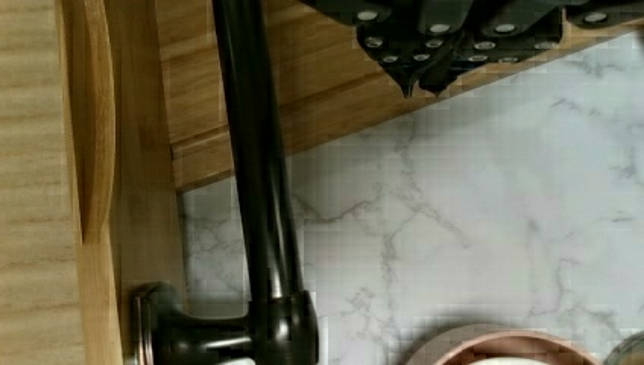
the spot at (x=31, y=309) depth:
234 millimetres
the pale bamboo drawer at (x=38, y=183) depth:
242 millimetres
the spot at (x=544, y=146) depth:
284 millimetres
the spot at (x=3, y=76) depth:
249 millimetres
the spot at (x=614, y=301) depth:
272 millimetres
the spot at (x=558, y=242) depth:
276 millimetres
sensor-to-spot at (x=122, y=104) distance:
190 millimetres
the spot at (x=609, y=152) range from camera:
286 millimetres
